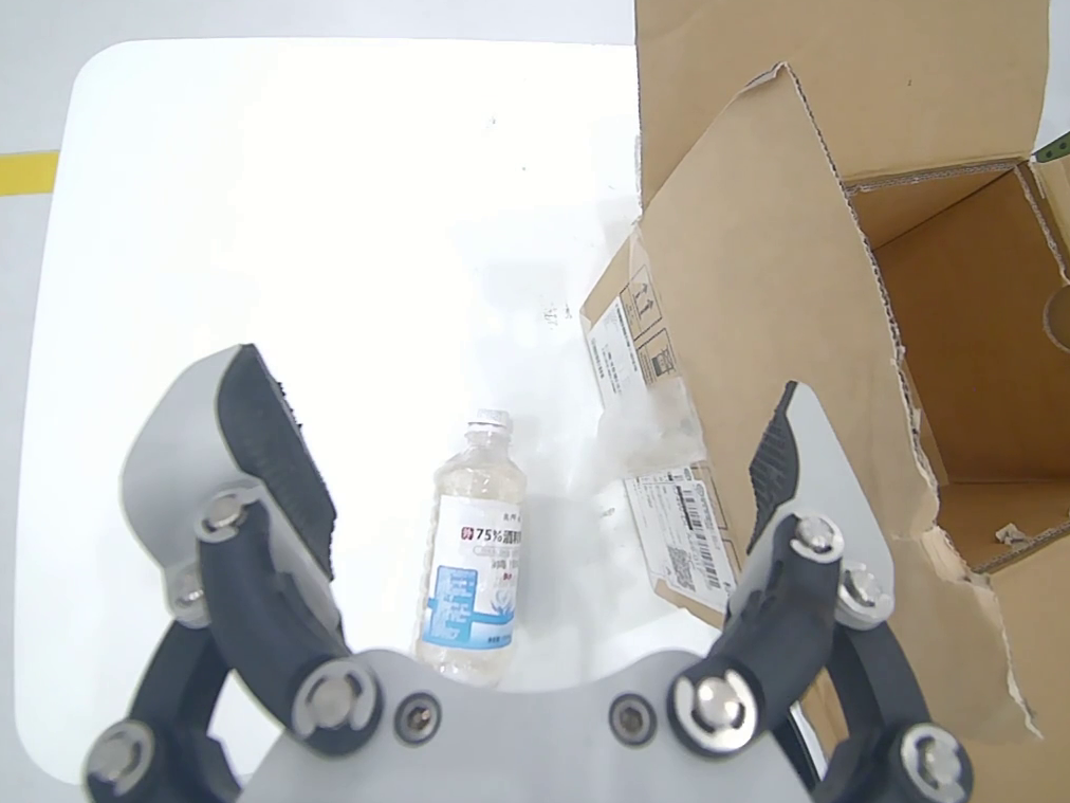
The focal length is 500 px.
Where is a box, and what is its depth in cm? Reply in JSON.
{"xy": [1007, 340], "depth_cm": 35.9}
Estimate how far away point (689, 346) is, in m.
0.233
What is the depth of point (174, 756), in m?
0.065
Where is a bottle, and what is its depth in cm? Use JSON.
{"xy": [466, 612], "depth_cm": 30.5}
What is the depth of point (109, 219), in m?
0.394
